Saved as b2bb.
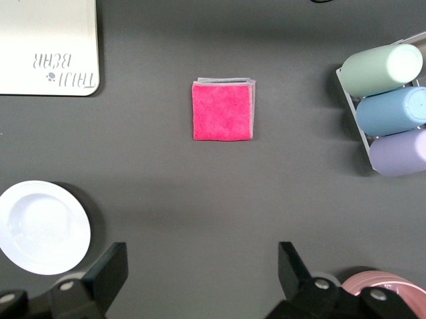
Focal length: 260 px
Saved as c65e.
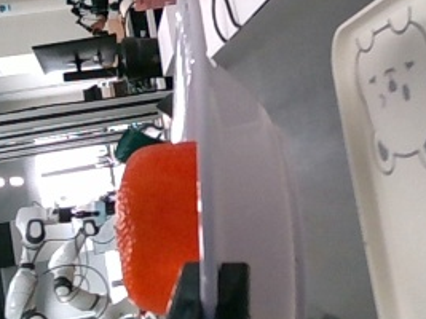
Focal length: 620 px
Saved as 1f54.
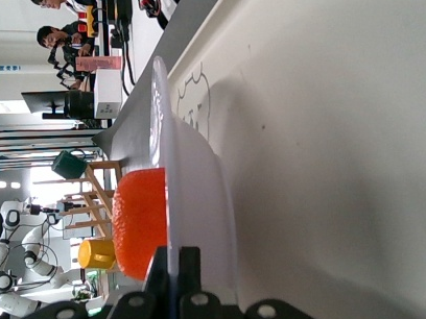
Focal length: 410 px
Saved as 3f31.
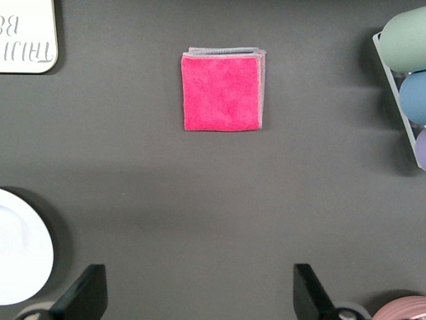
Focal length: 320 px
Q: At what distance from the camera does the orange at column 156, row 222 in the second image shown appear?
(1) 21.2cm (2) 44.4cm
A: 1
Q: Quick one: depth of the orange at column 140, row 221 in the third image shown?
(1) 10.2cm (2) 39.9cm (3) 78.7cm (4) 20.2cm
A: 4
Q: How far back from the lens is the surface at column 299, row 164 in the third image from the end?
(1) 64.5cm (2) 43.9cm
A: 1
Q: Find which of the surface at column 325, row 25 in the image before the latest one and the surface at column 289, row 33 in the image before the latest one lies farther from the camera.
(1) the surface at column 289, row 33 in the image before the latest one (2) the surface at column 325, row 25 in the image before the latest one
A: 1
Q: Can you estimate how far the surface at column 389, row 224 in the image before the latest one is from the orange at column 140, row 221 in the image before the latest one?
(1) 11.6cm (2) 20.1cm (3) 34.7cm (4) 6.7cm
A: 1
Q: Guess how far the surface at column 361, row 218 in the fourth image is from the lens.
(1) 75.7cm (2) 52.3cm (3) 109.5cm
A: 2
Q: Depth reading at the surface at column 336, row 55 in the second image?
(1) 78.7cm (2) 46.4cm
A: 2
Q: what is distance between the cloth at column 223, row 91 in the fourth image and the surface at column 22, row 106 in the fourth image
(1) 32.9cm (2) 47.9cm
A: 1
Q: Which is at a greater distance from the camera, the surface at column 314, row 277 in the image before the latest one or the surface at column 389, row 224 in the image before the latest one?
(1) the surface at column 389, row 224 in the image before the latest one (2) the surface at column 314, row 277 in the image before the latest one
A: 2
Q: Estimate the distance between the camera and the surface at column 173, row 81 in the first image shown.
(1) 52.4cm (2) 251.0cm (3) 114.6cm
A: 1
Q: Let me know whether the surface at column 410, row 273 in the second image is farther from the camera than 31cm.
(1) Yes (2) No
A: 1
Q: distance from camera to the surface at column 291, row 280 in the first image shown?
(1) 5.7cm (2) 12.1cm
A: 2
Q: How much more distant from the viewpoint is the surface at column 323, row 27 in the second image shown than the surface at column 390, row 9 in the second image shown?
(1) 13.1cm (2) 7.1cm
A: 1
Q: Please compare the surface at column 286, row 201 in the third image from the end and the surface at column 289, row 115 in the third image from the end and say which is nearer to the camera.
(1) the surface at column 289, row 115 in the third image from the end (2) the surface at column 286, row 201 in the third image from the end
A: 2
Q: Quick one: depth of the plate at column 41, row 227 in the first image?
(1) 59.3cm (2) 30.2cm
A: 1
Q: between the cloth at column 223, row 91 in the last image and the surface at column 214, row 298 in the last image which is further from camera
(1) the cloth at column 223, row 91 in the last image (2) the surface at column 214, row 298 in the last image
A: 2
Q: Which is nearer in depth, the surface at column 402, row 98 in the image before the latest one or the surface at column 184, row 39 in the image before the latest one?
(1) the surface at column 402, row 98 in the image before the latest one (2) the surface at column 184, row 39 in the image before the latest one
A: 1
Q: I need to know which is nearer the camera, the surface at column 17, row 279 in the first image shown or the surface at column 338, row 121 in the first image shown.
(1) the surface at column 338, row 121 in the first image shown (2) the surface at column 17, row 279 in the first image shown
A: 1
